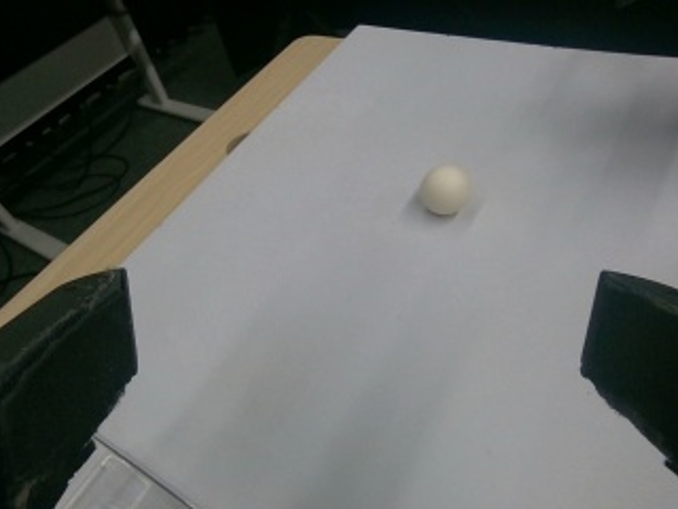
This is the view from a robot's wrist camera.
Input: Confirm or deny: the white ball is wider than 63 millimetres.
Output: no
Input: Depth of the white ball from the viewer? No need to be exact. Reply in plain English.
Output: Depth: 362 millimetres.
